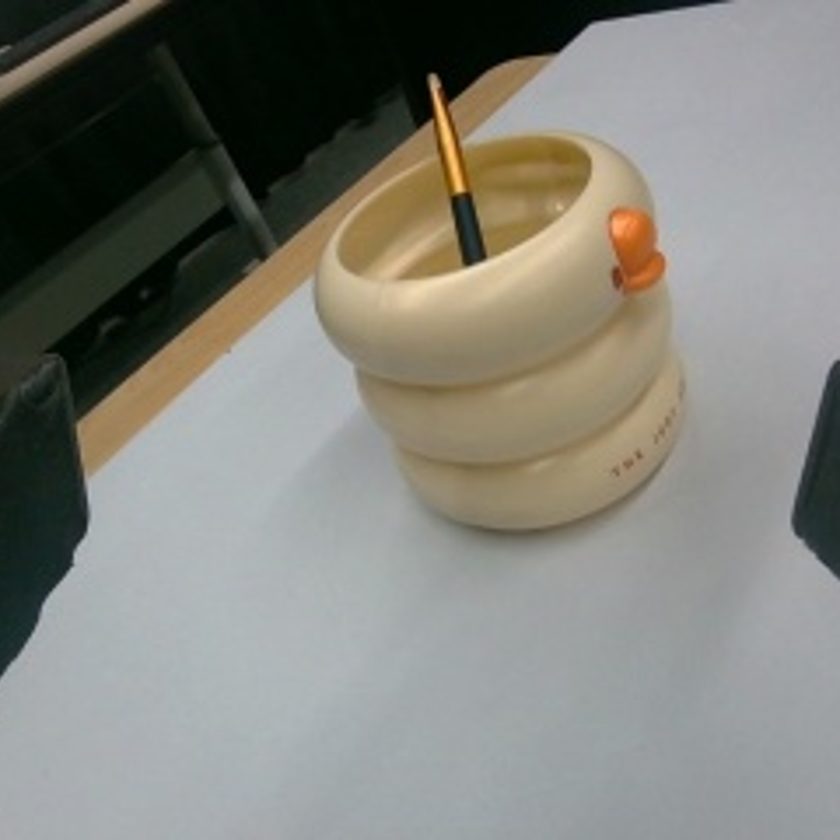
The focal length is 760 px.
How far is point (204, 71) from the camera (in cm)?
216.6
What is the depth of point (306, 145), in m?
2.47
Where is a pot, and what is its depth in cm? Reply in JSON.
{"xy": [512, 330], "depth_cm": 19.5}
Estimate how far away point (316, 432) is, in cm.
34.1
